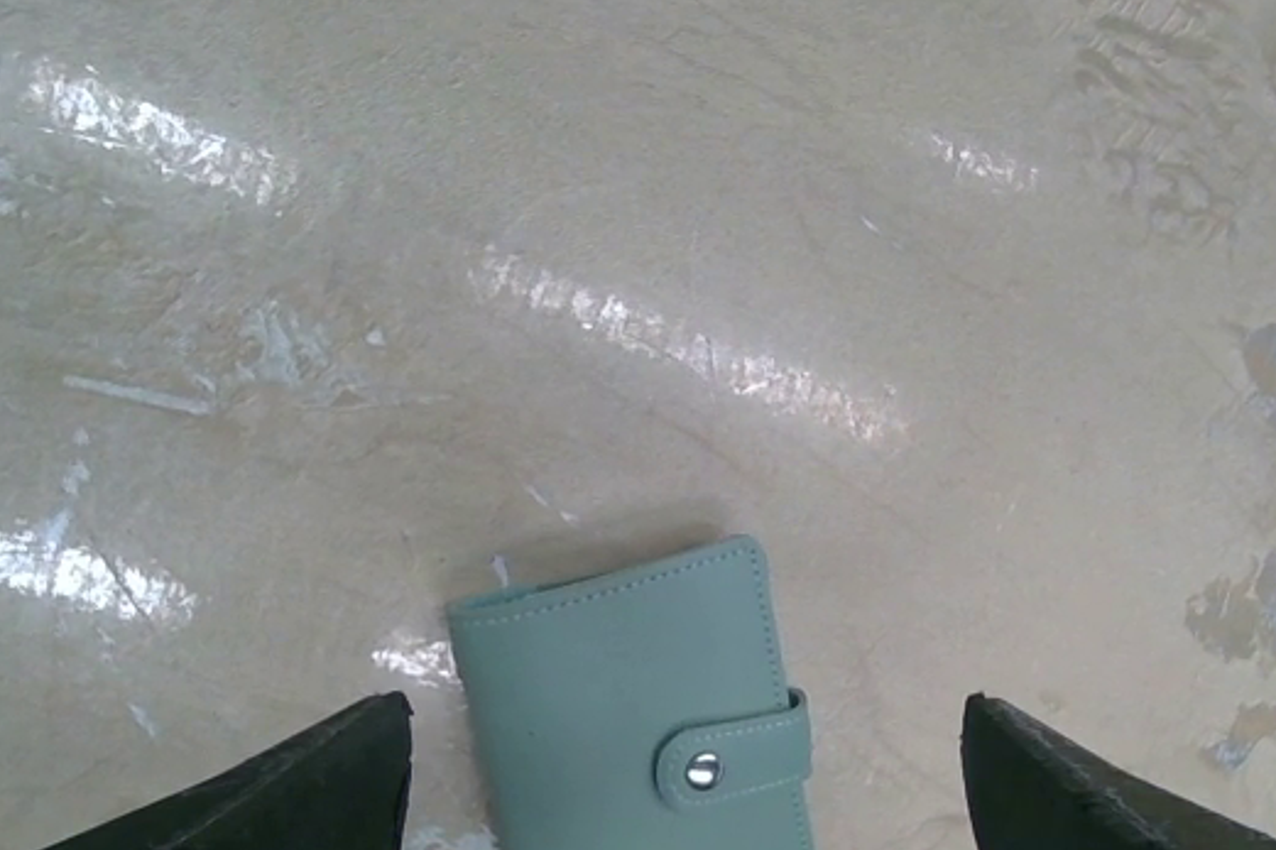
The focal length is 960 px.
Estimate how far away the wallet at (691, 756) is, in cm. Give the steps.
Real size ≈ 8.0 cm
Edge pixels: (491, 803), (809, 729)
Size in the image = sqrt((809 - 491)^2 + (803 - 729)^2) = 326 px
Distance = focal length * real size / size in the image = 960 * 8.0 / 326 = 23.6 cm
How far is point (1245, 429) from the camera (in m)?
0.30
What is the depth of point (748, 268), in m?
0.23
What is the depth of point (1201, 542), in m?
0.30
